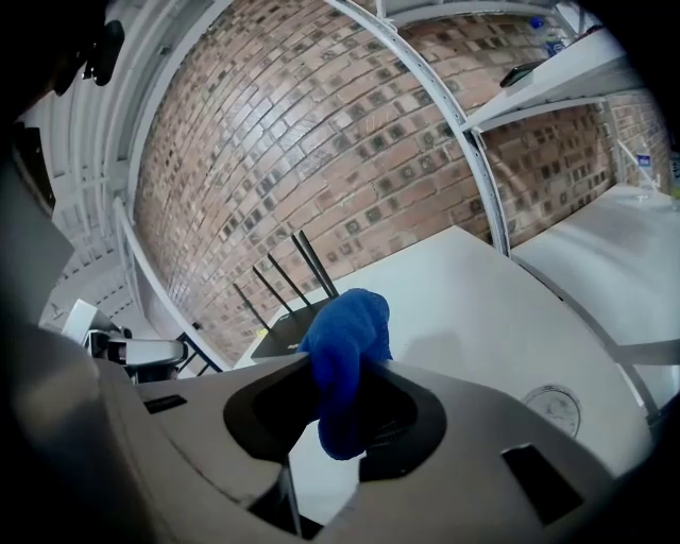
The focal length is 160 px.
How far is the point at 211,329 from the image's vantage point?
1.273 m

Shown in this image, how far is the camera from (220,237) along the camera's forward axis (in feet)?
2.334

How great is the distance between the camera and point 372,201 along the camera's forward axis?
0.481m

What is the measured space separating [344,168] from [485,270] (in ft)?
1.520

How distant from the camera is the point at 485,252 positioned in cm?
26.7

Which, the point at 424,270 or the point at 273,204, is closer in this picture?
the point at 424,270

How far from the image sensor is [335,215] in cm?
53.0

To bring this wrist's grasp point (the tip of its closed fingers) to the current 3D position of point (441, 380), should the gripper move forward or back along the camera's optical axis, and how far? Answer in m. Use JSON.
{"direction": "back", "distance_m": 0.048}

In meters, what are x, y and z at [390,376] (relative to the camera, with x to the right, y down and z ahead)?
(0.026, 0.054, 0.070)

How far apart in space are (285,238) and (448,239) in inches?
22.63

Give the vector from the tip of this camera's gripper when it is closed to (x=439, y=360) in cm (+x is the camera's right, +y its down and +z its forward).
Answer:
(13.4, 6.2, 6.3)

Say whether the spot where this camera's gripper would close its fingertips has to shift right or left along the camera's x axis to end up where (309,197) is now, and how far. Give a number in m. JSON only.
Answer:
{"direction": "left", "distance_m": 0.097}

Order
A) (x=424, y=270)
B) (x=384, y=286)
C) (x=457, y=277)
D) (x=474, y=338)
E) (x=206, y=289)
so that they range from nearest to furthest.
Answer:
(x=474, y=338)
(x=457, y=277)
(x=424, y=270)
(x=384, y=286)
(x=206, y=289)

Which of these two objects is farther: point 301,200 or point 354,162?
point 301,200

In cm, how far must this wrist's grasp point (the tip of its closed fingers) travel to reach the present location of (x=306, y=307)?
35.2

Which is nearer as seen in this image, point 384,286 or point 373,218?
point 384,286

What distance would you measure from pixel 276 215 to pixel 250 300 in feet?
1.821

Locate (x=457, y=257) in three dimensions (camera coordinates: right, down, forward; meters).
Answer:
(0.267, -0.029, 0.314)

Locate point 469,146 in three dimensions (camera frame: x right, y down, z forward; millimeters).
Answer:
(339, -326, 286)

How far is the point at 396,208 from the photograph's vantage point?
1.547ft

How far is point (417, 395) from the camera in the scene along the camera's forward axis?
0.052 metres

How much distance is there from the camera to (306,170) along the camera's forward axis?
48.2 cm

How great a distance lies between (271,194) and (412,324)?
61.7 centimetres

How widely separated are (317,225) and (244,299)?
34.5 centimetres

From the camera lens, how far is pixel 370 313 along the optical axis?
4.30 inches

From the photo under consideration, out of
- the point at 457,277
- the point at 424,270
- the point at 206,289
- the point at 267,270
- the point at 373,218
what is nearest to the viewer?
the point at 457,277

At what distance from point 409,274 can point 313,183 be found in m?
0.418
